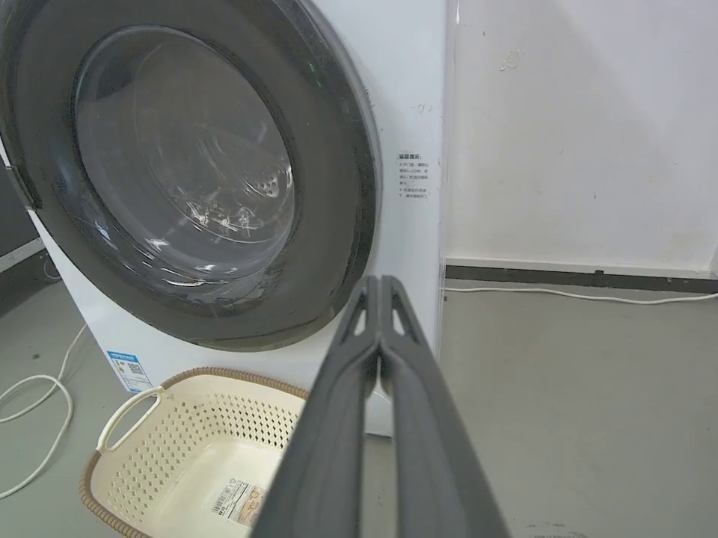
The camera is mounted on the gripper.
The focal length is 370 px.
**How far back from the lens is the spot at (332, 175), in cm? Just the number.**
35.1

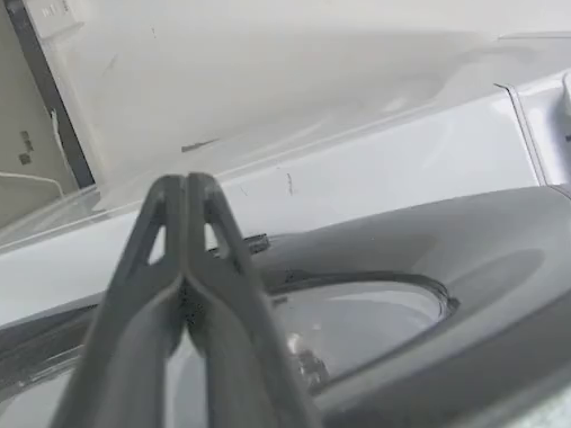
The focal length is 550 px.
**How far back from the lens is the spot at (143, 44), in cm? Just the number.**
107.1

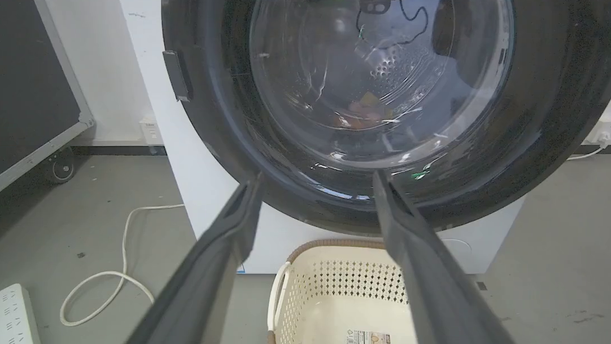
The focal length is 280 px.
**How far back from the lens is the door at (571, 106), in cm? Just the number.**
29.5

